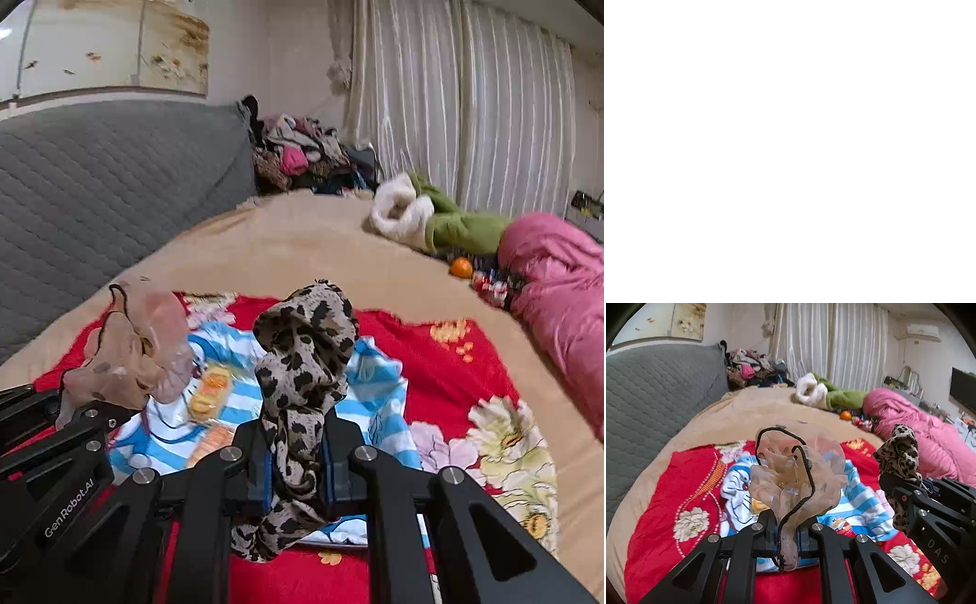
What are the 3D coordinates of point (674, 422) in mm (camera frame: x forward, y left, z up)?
(586, 639, 221)

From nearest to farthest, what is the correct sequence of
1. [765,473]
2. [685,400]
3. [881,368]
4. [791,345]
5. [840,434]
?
[765,473] → [840,434] → [685,400] → [791,345] → [881,368]

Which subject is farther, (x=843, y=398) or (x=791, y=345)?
(x=791, y=345)

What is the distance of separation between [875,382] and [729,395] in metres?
2.71

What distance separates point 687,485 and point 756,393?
1092 millimetres

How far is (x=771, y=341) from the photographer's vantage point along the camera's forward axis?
5.769 feet

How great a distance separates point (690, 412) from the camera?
29.18 inches

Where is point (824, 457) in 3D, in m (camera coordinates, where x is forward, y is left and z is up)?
(0.100, -0.025, 0.003)

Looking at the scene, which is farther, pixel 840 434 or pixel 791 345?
pixel 791 345

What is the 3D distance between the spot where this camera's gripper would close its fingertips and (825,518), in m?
0.18

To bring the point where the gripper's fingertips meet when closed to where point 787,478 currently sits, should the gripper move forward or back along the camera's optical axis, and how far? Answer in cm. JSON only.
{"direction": "back", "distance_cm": 3.6}

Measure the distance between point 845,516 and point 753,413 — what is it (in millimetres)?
701

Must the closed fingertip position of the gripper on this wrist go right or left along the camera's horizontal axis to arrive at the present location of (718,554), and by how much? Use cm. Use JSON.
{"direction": "left", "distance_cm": 3.6}

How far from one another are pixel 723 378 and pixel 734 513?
1493mm

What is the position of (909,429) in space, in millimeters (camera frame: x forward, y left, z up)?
(97, -114, 30)

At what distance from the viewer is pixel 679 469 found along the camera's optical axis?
35.8 cm

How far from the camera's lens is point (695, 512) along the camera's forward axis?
260 millimetres

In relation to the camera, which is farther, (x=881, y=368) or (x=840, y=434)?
(x=881, y=368)

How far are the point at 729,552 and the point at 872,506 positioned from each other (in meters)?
0.30

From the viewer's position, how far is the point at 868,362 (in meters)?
1.93

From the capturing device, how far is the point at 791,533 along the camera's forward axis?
3.00 inches

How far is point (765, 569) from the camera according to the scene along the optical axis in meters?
0.17

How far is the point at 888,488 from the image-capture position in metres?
0.11

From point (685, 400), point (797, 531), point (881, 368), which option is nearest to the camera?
point (797, 531)

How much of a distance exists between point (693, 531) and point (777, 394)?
1.19 metres

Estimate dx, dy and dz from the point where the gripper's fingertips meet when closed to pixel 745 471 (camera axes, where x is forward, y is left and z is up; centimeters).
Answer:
(20.2, 10.5, 1.2)

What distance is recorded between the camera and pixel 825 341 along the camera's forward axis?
1.70 m
